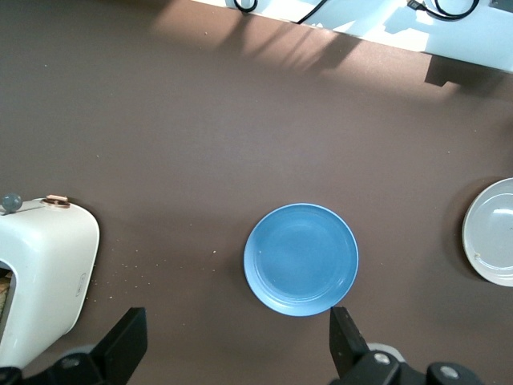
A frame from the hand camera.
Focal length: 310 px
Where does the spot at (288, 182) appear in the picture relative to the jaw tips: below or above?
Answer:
above
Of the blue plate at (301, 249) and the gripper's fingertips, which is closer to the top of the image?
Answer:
the blue plate at (301, 249)
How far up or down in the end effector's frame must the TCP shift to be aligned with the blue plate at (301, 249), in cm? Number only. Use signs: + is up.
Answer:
-6.7
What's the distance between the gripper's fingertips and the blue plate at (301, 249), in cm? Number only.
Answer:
40.0
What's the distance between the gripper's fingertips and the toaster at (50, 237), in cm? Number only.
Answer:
34.8
